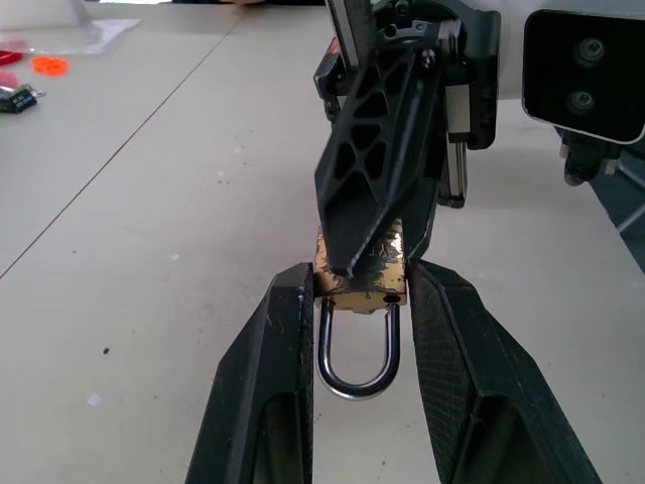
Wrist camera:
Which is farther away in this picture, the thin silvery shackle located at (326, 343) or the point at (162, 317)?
The point at (162, 317)

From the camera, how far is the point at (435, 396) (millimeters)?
76 millimeters

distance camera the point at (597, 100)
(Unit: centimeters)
12.1 centimeters

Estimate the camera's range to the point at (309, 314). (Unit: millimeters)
80 millimeters

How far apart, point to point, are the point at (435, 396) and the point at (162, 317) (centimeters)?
17.6 centimeters

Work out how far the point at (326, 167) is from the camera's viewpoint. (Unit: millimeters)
105 millimeters

